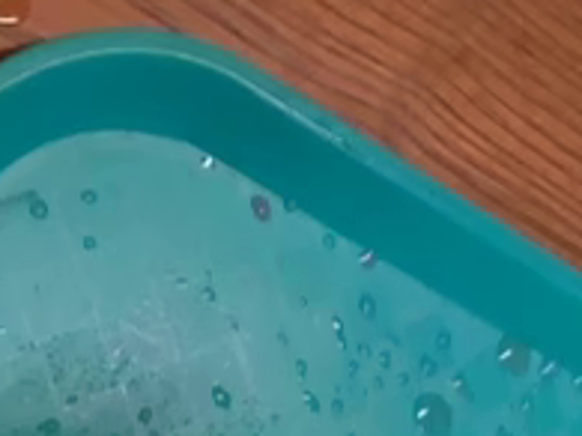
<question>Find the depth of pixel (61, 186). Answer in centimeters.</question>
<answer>17.9 cm</answer>
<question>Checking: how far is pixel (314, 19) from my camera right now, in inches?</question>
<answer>8.4 in</answer>
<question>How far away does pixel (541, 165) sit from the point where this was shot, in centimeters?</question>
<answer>24.0 cm</answer>
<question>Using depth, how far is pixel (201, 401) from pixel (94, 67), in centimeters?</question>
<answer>6.7 cm</answer>
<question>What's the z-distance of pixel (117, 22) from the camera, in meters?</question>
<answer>0.191 m</answer>
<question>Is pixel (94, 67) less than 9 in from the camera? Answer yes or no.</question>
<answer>yes</answer>
